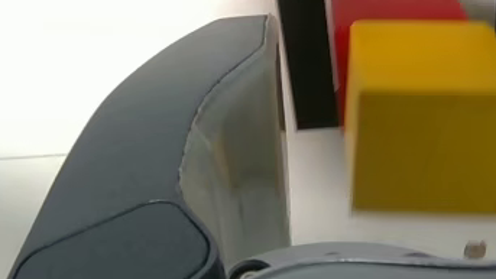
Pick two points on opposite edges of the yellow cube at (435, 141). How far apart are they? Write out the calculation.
Actual size ~ 5.3 cm
Endpoints: (434, 211), (439, 22)
Size in pixels = sqrt((439 - 434)**2 + (211 - 22)**2) = 189 px
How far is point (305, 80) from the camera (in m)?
0.23
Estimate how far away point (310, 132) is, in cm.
23.9
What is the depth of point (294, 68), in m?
0.22
